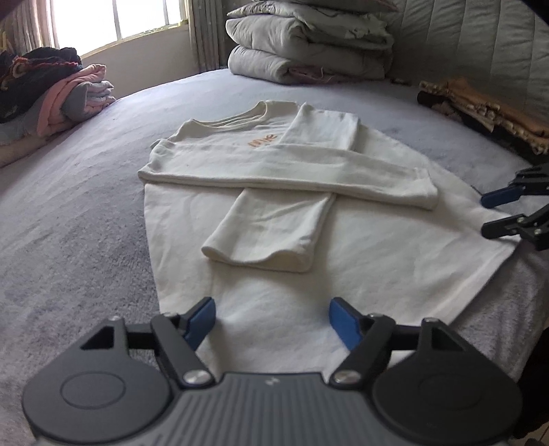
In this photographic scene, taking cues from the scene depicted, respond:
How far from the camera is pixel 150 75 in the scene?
73.05 inches

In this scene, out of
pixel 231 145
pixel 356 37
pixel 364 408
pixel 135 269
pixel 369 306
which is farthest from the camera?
pixel 356 37

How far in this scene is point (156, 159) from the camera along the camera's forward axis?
12.70 inches

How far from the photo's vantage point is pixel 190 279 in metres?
0.18

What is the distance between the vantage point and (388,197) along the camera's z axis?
0.720ft

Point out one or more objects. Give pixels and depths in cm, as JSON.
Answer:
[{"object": "grey bed cover", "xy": [68, 212], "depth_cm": 27.6}, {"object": "cream sweatshirt", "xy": [274, 191], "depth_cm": 24.6}]

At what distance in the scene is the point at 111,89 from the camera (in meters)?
1.08

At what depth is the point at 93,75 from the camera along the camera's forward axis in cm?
85.6

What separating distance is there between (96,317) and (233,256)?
12.2 cm

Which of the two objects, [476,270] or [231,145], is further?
[231,145]

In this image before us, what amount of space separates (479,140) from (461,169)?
214 mm

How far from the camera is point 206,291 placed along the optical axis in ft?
0.56

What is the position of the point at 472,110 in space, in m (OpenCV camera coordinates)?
(0.463, -0.303, 0.399)

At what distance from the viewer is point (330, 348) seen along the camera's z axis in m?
0.14

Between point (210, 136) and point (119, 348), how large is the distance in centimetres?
39.1

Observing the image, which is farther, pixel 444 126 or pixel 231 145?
pixel 444 126

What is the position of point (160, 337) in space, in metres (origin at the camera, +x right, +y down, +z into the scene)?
(-0.039, 0.034, 0.079)

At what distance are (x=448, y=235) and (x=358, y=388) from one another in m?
0.20
